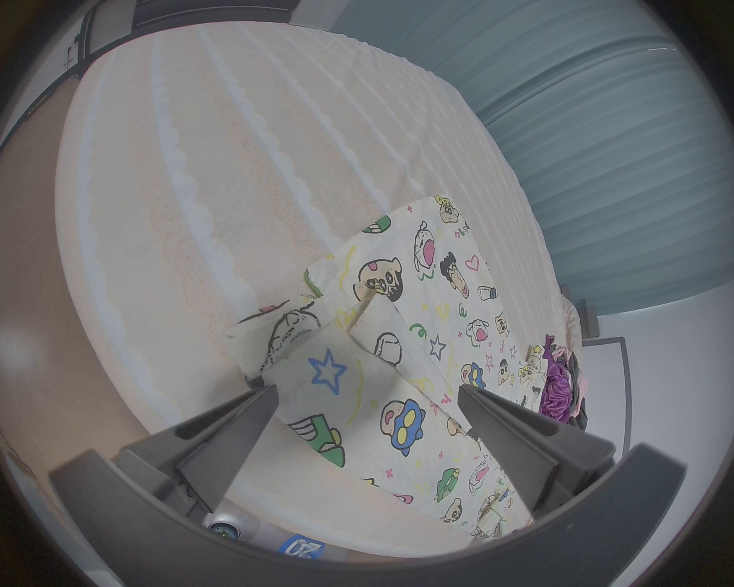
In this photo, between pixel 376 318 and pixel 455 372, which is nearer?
pixel 376 318

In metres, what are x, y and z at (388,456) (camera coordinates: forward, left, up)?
(0.129, -0.018, -0.128)

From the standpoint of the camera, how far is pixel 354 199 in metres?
0.172

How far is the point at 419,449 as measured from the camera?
0.144 metres

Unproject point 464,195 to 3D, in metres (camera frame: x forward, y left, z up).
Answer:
(0.313, -0.178, 0.177)

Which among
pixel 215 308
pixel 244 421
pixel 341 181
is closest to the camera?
pixel 244 421

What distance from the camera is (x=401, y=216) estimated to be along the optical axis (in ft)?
0.639

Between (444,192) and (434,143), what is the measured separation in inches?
5.09

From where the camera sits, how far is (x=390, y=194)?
0.654 feet

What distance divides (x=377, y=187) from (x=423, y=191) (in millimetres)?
80

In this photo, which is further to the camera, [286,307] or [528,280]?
[528,280]

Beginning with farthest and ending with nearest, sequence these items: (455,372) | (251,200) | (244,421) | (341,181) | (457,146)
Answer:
(457,146) > (455,372) > (341,181) > (251,200) > (244,421)

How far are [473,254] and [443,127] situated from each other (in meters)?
0.347

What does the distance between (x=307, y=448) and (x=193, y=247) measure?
143 millimetres

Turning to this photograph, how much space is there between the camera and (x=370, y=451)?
0.122 metres

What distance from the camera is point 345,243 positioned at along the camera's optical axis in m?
0.154

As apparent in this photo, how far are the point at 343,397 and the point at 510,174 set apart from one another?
43.33 inches

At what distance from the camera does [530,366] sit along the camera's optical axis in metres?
0.320

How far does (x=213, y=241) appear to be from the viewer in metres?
0.102

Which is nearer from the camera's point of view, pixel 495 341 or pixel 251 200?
pixel 251 200

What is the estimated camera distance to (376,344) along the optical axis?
0.127 meters

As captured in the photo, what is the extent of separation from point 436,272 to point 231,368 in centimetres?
20.6

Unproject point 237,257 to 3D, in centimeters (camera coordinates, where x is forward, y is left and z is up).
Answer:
(10.9, 8.0, 2.3)
